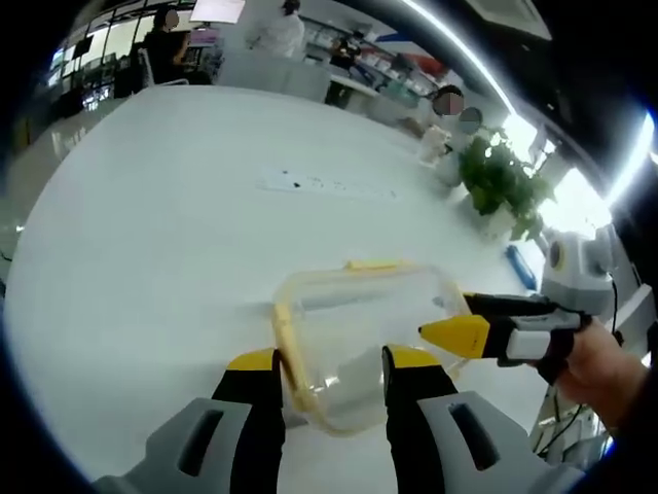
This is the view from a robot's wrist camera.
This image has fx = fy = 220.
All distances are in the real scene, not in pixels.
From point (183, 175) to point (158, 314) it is 198 millimetres.
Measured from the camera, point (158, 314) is 135 millimetres away.
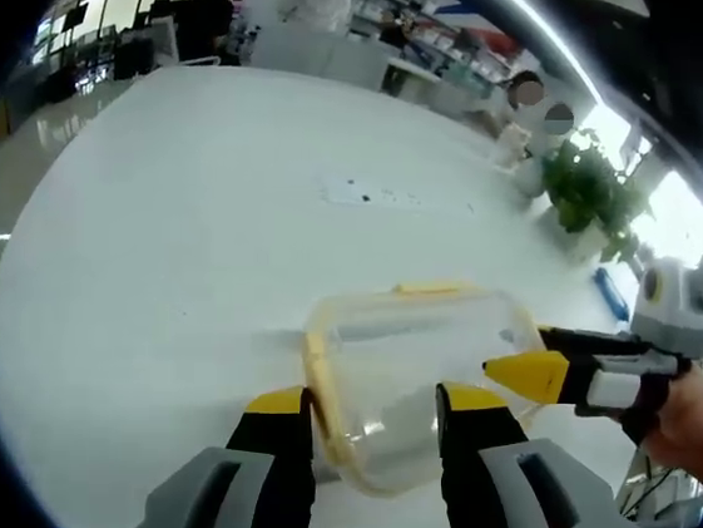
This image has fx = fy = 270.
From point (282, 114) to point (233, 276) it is 355 millimetres.
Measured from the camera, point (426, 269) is 285 millimetres away.
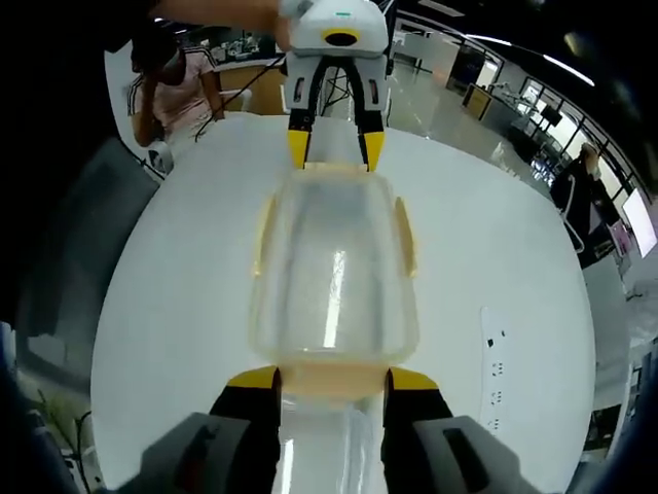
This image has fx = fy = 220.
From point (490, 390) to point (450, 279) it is 172 millimetres.
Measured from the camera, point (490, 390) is 193 millimetres away.
